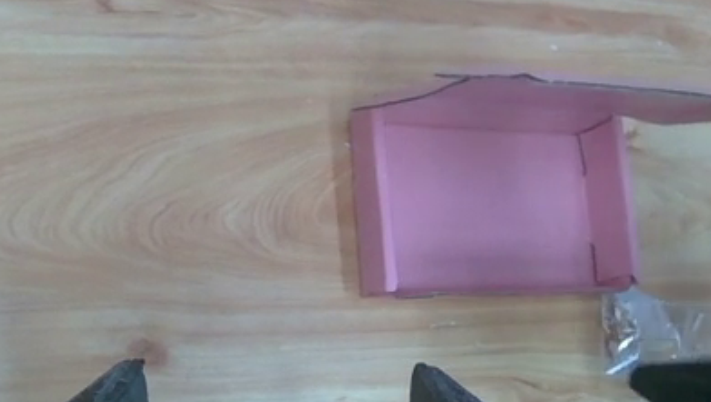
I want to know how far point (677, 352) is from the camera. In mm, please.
397mm

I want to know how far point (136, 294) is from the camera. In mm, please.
295mm

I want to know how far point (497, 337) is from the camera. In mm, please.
357mm

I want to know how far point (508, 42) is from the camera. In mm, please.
396mm

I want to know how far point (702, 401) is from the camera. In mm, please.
301mm

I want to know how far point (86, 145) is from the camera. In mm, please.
300mm

